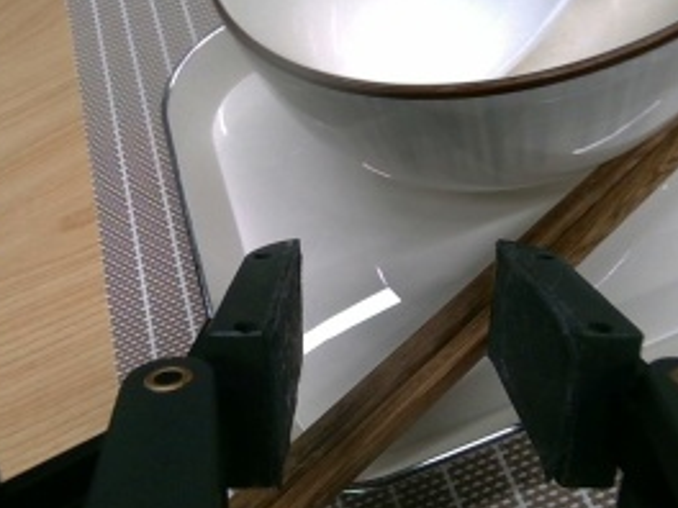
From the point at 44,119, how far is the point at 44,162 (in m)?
0.023

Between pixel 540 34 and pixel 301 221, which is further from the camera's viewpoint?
pixel 301 221

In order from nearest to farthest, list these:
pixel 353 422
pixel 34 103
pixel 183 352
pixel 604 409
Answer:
pixel 604 409 → pixel 353 422 → pixel 183 352 → pixel 34 103

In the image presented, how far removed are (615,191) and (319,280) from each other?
3.03 inches

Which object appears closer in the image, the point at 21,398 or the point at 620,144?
the point at 620,144

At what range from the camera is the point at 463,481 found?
124 mm

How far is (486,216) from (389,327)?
0.128 feet

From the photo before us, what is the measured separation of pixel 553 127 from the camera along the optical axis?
89 mm

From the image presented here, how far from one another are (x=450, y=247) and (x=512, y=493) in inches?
2.38

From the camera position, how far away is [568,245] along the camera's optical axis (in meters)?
0.108

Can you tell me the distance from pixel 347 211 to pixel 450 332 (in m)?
0.064

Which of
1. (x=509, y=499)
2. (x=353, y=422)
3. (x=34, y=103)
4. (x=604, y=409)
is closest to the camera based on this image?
(x=604, y=409)

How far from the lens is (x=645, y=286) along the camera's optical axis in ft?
0.424

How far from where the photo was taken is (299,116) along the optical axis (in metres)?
0.112

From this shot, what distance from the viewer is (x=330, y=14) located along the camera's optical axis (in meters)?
0.143

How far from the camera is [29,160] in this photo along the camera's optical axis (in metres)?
0.212

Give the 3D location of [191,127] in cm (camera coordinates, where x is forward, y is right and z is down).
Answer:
(18.0, -4.8, -4.1)

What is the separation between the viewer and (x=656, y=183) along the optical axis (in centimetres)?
11.5

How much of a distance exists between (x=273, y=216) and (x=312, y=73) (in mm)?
78

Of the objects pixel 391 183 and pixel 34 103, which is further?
pixel 34 103

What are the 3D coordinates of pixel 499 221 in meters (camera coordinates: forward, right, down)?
(0.145, 0.042, -0.008)

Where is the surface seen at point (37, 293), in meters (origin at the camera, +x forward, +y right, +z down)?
(0.183, -0.099, 0.013)

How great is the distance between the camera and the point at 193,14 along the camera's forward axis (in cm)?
22.1
